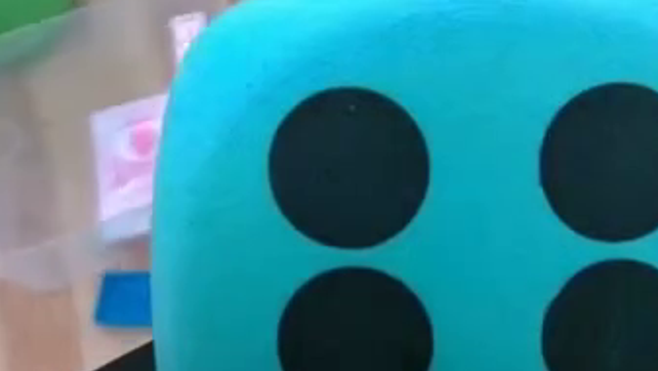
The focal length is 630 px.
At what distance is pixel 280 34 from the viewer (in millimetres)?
67

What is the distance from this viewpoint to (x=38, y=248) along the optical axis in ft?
1.258

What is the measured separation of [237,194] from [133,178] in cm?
37.6

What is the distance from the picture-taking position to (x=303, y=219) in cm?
6.7

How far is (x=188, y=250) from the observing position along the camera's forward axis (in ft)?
0.227

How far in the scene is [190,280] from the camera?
0.228ft

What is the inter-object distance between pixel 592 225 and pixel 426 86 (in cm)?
2.3

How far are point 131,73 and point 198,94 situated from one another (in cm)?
45.2

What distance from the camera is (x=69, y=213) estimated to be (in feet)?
1.457

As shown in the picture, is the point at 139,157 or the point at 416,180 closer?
the point at 416,180

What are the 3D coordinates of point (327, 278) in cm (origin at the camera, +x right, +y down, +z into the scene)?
(0.0, 1.0, 6.8)

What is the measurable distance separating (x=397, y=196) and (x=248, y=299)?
0.019 metres

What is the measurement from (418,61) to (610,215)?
1.02 inches

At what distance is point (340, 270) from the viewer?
0.221 ft

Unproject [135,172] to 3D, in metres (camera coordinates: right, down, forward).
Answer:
(-0.123, -0.007, 0.427)

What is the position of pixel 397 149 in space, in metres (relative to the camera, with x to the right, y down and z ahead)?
(0.007, -0.004, 0.066)

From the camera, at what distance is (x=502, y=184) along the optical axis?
0.065m

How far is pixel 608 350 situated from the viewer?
0.065 meters

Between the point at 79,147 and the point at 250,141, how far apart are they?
437mm

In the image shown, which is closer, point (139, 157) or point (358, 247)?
point (358, 247)
